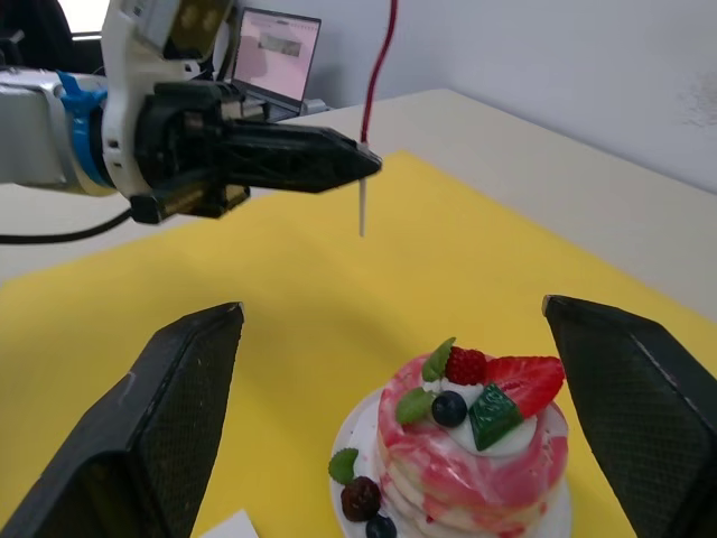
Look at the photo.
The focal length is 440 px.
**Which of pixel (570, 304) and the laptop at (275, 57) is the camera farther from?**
The laptop at (275, 57) is deeper.

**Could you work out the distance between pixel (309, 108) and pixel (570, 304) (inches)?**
45 inches

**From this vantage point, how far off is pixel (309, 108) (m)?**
Close to 1.14 metres.

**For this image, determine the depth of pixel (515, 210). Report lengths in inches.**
It's roughly 19 inches from the lens.

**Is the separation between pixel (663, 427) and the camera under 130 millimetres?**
Yes

